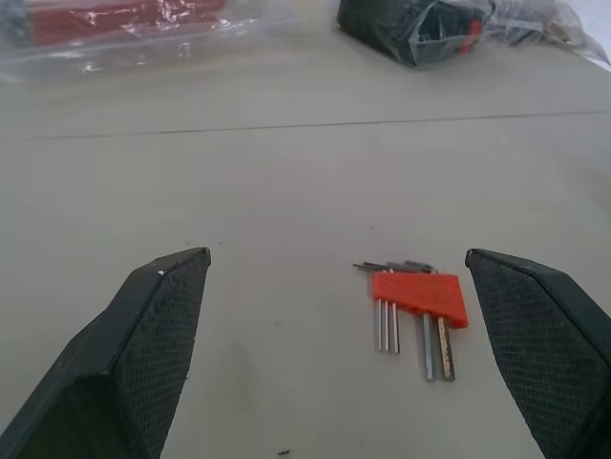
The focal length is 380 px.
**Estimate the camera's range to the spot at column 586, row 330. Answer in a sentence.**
In this image, the depth of the spot at column 586, row 330 is roughly 61 mm.

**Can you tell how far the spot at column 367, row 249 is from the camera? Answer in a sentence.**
The distance between the lens and the spot at column 367, row 249 is 217 mm.

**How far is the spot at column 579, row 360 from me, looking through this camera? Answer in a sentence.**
The scene depth at the spot at column 579, row 360 is 61 mm.

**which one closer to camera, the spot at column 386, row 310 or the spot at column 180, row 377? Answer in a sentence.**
Of the two, the spot at column 386, row 310 and the spot at column 180, row 377, the one nearest the camera is the spot at column 180, row 377.

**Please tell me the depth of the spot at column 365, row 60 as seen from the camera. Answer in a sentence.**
The spot at column 365, row 60 is at a depth of 426 mm.

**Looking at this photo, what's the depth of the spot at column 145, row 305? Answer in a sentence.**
Measured from the camera, the spot at column 145, row 305 is 65 mm away.

